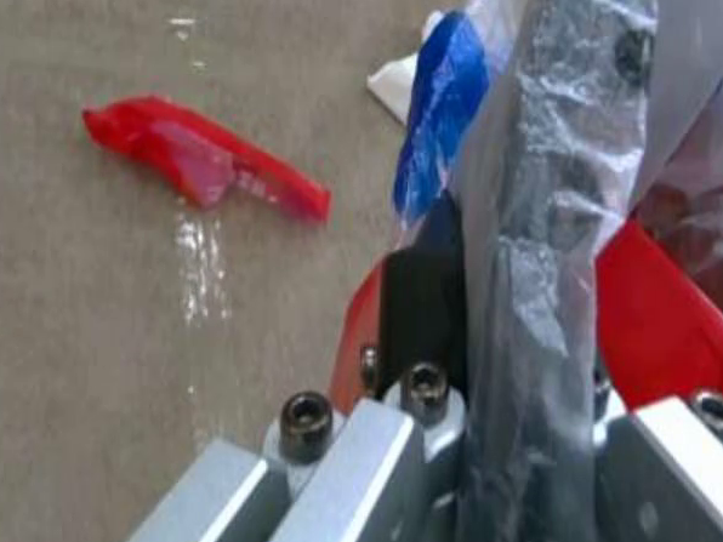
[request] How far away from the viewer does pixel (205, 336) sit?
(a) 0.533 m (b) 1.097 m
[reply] (a)
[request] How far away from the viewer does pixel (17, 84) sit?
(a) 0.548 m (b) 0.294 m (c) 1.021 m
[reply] (a)
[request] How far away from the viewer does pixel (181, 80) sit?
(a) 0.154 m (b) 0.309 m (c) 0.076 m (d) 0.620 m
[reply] (d)
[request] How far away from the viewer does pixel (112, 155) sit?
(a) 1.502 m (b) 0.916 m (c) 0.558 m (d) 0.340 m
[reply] (c)
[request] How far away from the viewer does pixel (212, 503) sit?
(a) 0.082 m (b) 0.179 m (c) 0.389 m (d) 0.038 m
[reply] (a)
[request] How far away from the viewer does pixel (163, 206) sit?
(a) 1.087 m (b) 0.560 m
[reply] (b)
